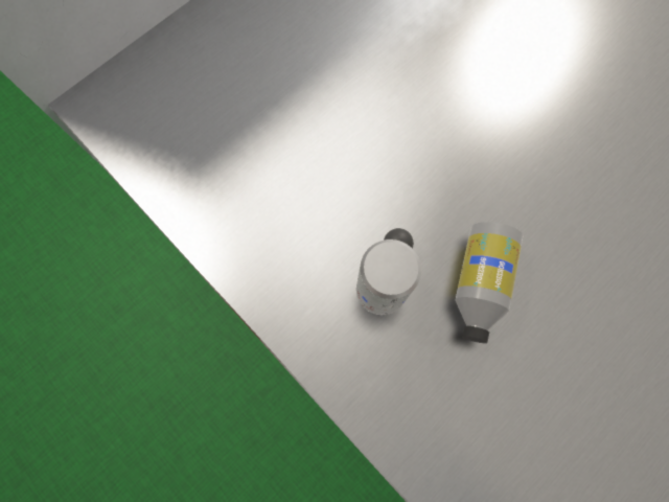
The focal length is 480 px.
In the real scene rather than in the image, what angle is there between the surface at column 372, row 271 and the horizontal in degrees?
About 0°

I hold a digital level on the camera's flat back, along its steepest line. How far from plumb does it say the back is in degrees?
About 74°

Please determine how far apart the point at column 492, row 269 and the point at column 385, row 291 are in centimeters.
About 15 centimeters

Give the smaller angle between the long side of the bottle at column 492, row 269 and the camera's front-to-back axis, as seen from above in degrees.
About 17°

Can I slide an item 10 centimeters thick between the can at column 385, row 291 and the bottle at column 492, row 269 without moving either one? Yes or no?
No

